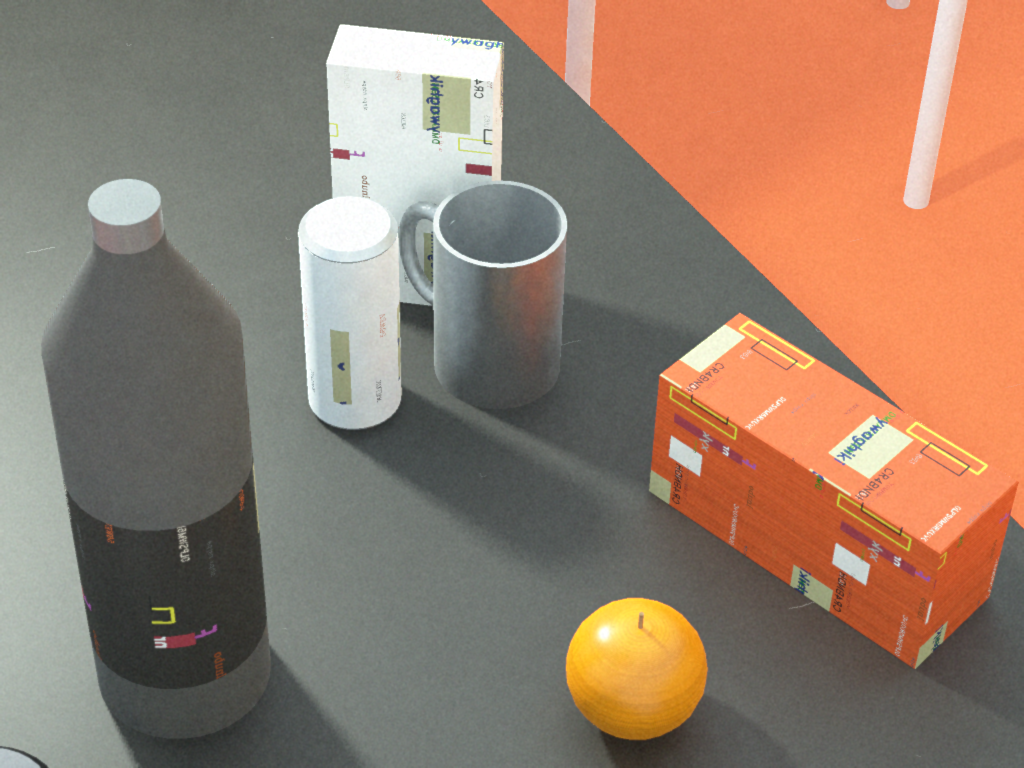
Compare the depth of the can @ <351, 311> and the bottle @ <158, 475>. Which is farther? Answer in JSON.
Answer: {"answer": "can"}
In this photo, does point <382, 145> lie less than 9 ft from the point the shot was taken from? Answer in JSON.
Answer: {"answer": true}
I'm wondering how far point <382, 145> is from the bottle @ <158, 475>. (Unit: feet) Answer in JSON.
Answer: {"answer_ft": 1.1}
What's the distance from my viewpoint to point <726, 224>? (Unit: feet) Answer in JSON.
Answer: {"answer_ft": 8.1}
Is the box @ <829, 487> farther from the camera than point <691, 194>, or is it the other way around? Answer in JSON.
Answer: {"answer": "point <691, 194>"}
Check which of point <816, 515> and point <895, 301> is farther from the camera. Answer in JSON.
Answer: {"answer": "point <895, 301>"}
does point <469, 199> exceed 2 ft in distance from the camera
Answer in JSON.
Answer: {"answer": true}
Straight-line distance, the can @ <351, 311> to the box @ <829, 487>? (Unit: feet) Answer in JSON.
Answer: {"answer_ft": 0.9}
